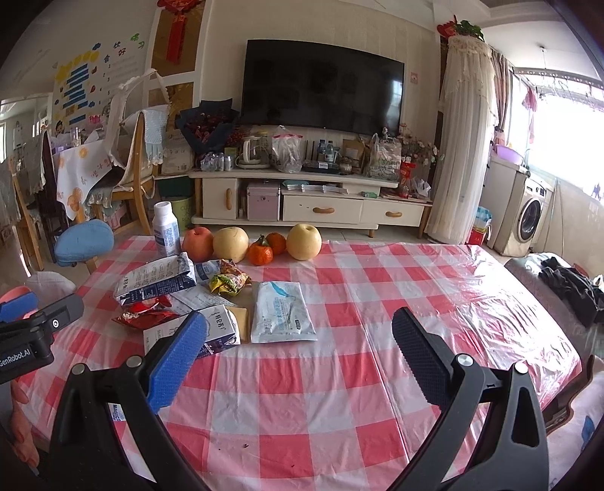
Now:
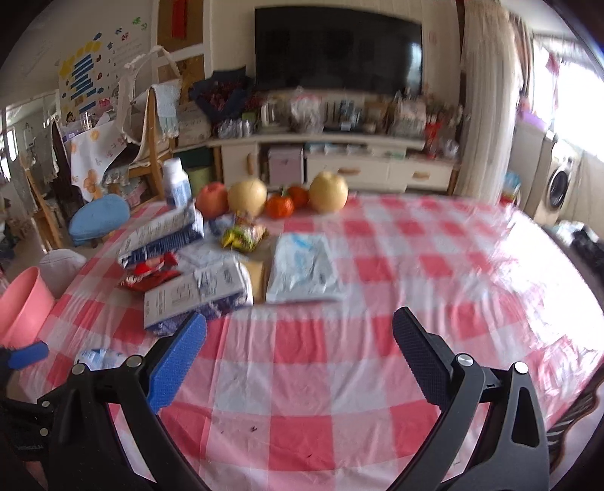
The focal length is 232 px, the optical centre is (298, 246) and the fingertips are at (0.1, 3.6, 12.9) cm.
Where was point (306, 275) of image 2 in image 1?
[284, 320]
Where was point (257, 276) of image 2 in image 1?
[242, 320]
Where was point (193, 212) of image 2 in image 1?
[186, 261]
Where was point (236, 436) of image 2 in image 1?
[232, 452]
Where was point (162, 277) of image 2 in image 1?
[160, 316]
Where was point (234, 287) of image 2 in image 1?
[225, 331]
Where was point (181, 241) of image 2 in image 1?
[176, 286]
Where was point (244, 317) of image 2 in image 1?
[232, 355]
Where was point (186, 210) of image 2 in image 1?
[179, 257]
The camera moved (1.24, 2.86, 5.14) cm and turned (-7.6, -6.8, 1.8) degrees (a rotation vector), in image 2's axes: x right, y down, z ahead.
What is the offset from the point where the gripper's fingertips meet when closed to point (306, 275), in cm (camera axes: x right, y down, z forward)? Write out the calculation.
Same point in image 1: (284, 320)
Lens distortion: too large to triangulate
Estimated depth ~ 30.2 cm
Right of the camera = (x - centre x) * depth / focal length = (306 - 298) * 30.2 / 232 = 1.0 cm
Down from the camera = (y - centre y) * depth / focal length = (275 - 246) * 30.2 / 232 = 3.8 cm
Offset = (right, down, depth) - fingertips = (1.0, 3.8, 30.2) - (0.1, 3.6, 12.9) = (0.9, 0.2, 17.3) cm
Is that point where the fingertips would close? no
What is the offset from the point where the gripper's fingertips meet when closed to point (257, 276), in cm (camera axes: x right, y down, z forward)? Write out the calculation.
Same point in image 1: (242, 320)
Lens distortion: too large to triangulate
Estimated depth ~ 29.4 cm
Right of the camera = (x - centre x) * depth / focal length = (257 - 298) * 29.4 / 232 = -5.2 cm
Down from the camera = (y - centre y) * depth / focal length = (276 - 246) * 29.4 / 232 = 3.8 cm
Offset = (right, down, depth) - fingertips = (-5.2, 3.8, 29.4) - (0.1, 3.6, 12.9) = (-5.3, 0.2, 16.5) cm
Is that point where the fingertips would close? no
